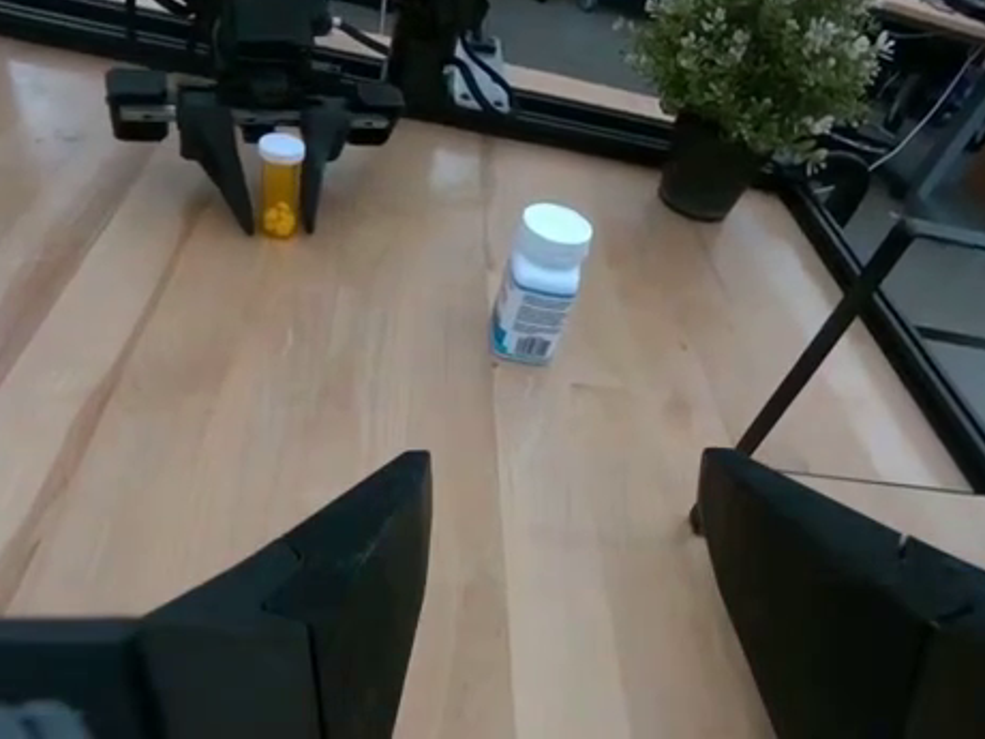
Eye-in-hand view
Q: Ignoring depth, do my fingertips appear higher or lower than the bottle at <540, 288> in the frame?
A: Lower.
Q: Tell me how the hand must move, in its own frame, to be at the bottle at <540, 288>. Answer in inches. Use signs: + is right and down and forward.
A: (0.5, 1.6, 10.5)
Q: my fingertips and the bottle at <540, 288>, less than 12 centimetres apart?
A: No.
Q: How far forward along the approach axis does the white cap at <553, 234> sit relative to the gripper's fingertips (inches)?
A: 10.6
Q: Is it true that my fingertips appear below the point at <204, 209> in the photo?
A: Yes.
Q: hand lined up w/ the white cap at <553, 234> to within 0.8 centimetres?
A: No.
